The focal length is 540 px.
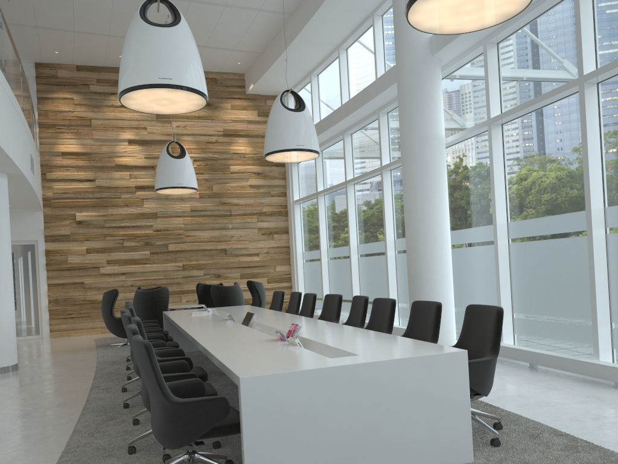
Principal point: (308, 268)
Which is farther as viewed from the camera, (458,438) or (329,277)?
(329,277)

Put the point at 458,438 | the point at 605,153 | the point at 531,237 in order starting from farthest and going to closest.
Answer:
the point at 531,237 > the point at 605,153 > the point at 458,438

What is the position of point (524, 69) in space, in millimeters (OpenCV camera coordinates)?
(2707, -2513, 6734)

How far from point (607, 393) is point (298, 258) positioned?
1007cm

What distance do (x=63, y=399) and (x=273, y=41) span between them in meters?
9.43

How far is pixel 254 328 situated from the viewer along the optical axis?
20.3ft

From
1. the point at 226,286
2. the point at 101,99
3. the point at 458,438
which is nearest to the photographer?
the point at 458,438

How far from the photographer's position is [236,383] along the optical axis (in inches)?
121

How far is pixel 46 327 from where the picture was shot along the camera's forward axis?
13.0 metres

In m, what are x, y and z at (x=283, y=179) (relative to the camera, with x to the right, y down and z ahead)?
(-0.71, -2.46, 14.72)

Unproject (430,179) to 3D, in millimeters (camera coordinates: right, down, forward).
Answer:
(1739, -1283, 7690)

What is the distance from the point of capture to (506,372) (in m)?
6.21

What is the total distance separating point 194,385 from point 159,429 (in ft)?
1.75

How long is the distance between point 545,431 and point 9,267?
7843mm

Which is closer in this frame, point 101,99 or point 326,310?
point 326,310

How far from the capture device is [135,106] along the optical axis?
216 inches

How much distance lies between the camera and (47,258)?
13.0 meters

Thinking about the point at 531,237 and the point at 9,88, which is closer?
the point at 531,237

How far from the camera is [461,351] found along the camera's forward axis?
3.46m

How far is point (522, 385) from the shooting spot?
5.53 m

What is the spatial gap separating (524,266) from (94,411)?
212 inches

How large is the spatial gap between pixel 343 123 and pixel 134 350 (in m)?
8.80

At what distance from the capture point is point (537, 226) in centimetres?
665
